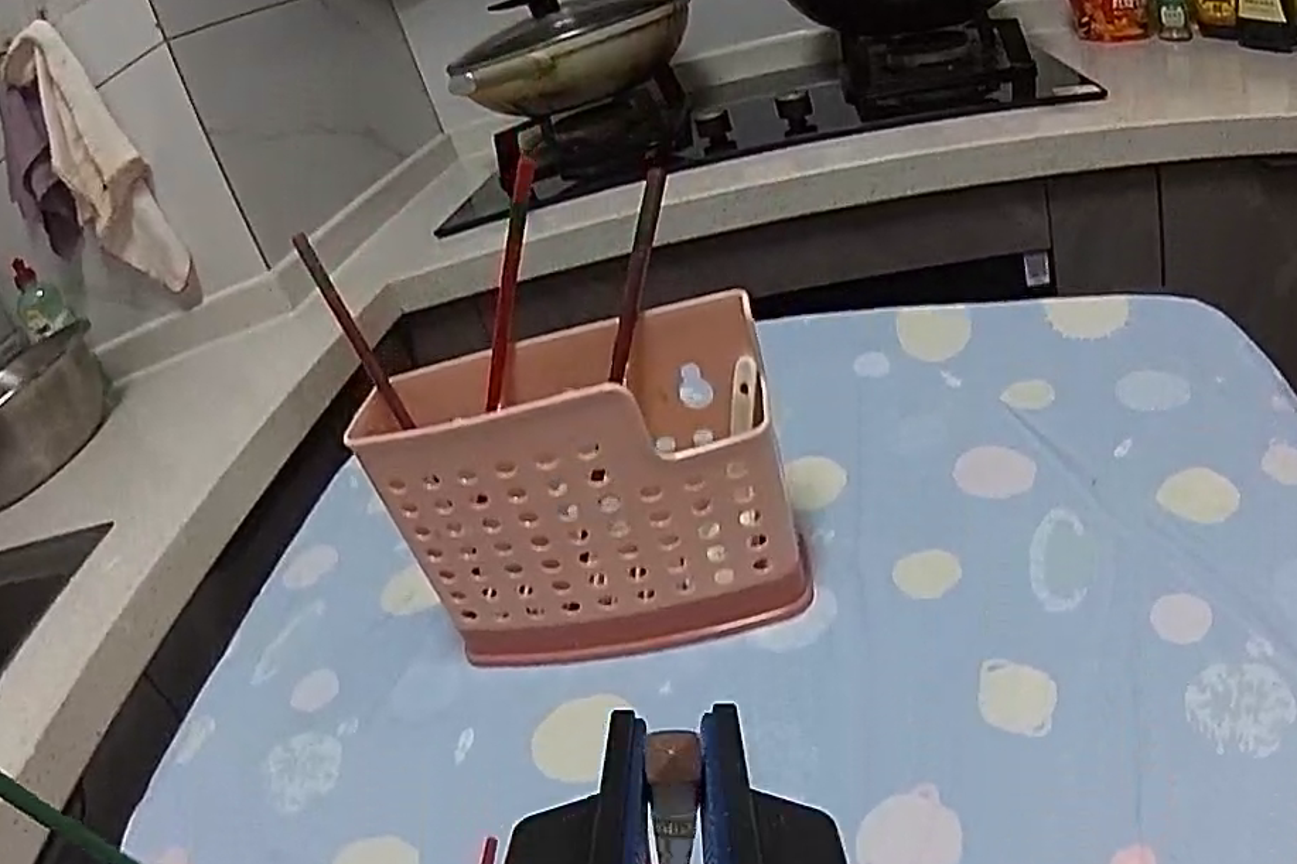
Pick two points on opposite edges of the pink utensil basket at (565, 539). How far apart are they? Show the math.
Physical size ≈ 15.7 cm
Edges: (539, 339), (615, 654)
Apparent size = sqrt((615 - 539)^2 + (654 - 339)^2) = 324 px
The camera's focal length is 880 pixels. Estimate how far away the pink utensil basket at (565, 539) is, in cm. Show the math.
Distance from the camera = focal length * physical size / apparent size = 880 * 15.7 / 324 = 42.6 cm
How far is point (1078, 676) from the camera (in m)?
0.339
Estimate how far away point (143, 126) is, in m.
0.772
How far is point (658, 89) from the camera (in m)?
1.022
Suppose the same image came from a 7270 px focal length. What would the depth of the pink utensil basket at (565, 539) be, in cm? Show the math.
Distance from the camera = focal length * physical size / apparent size = 7270 * 15.7 / 324 = 352.3 cm
